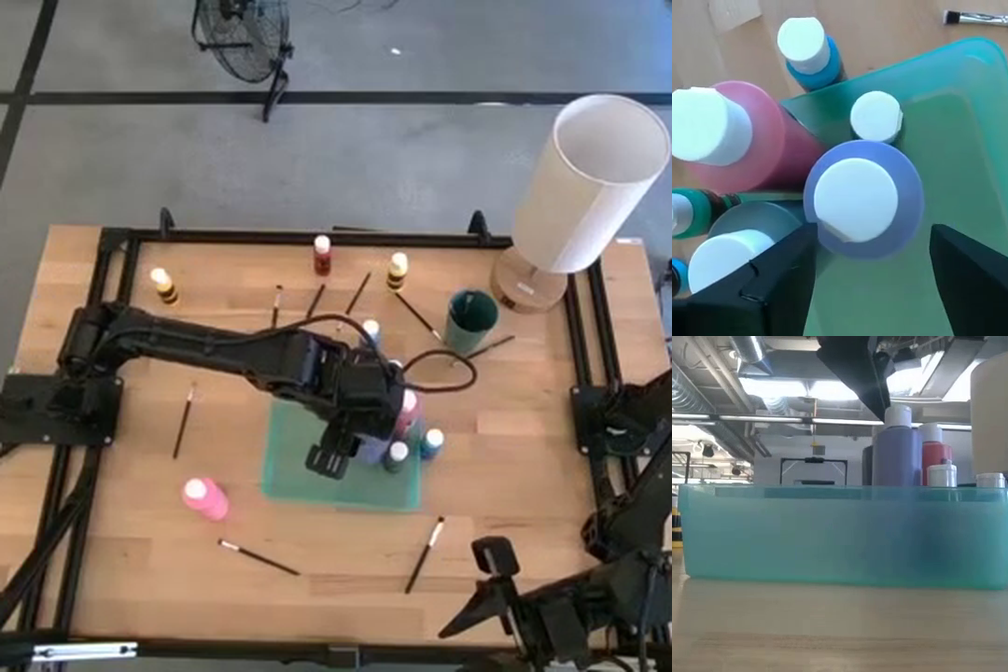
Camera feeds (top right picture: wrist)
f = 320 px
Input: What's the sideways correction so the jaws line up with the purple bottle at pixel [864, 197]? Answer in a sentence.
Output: Lining my fingers up with the purple bottle at pixel [864, 197] takes a sideways move of 0.4 cm left.
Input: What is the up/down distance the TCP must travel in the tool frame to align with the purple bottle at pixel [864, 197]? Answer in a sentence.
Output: Measured in the wrist cam image, the purple bottle at pixel [864, 197]'s vertical distance from the end effector's aim line is 1.6 cm up.
